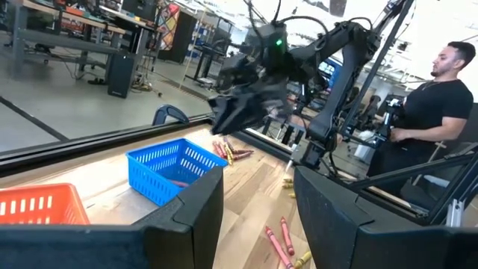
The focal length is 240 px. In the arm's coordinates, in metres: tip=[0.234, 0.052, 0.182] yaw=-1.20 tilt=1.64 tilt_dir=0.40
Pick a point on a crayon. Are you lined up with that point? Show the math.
Crayon: pixel (284, 258)
Spot straight below the gripper: below the image
Error right in the image ≈ 0.128 m
Error up in the image ≈ 0.195 m
Image right, in the arm's axes = (cos(yaw), sin(yaw)) = (cos(-1.20), sin(-1.20)) = (0.362, -0.932)
Image up, in the arm's axes = (-sin(yaw), cos(yaw)) = (0.932, 0.362)
Move = error right × image right + error up × image up = 0.128 × (0.362, -0.932) + 0.195 × (0.932, 0.362) = (0.228, -0.049) m
New position = tip + move = (0.234, 0.052) + (0.228, -0.049) = (0.462, 0.003) m
Length of the move = √(0.228² + (-0.049)²) = 0.233 m
Lined up (within 0.02 m)? 0.233 ≥ 0.02, so no
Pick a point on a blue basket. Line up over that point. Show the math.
Blue basket: pixel (175, 160)
Spot straight below the gripper: below the image
Error right in the image ≈ -0.090 m
Error up in the image ≈ 0.351 m
Image right, in the arm's axes = (cos(yaw), sin(yaw)) = (cos(-1.20), sin(-1.20)) = (0.362, -0.932)
Image up, in the arm's axes = (-sin(yaw), cos(yaw)) = (0.932, 0.362)
Move = error right × image right + error up × image up = -0.090 × (0.362, -0.932) + 0.351 × (0.932, 0.362) = (0.295, 0.211) m
New position = tip + move = (0.234, 0.052) + (0.295, 0.211) = (0.529, 0.263) m
Length of the move = √(0.295² + 0.211²) = 0.363 m
Lined up before the move (within 0.02 m)? 0.363 ≥ 0.02, so no
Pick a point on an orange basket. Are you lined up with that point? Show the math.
Orange basket: pixel (42, 204)
Spot straight below the gripper: below the image
Error right in the image ≈ -0.172 m
Error up in the image ≈ 0.117 m
Image right, in the arm's axes = (cos(yaw), sin(yaw)) = (cos(-1.20), sin(-1.20)) = (0.362, -0.932)
Image up, in the arm's axes = (-sin(yaw), cos(yaw)) = (0.932, 0.362)
Move = error right × image right + error up × image up = -0.172 × (0.362, -0.932) + 0.117 × (0.932, 0.362) = (0.047, 0.203) m
New position = tip + move = (0.234, 0.052) + (0.047, 0.203) = (0.281, 0.255) m
Length of the move = √(0.047² + 0.203²) = 0.208 m
Lined up (within 0.02 m)? 0.208 ≥ 0.02, so no
